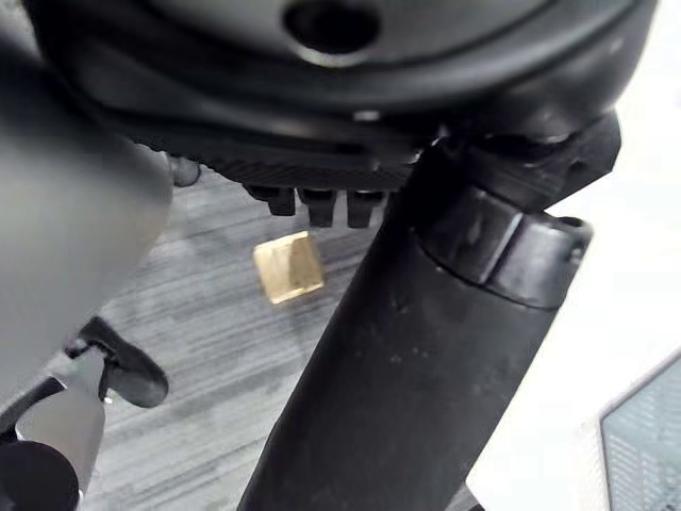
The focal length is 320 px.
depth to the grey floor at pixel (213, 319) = 65.1 centimeters
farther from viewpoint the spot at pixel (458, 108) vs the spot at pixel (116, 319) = The spot at pixel (116, 319)
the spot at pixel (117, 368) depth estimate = 56.8 centimeters
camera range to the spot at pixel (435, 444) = 7.1 centimeters
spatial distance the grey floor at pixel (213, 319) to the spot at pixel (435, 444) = 65.9 centimeters
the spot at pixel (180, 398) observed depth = 66.1 centimeters
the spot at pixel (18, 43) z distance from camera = 5.4 centimeters
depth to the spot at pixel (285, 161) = 6.2 centimeters
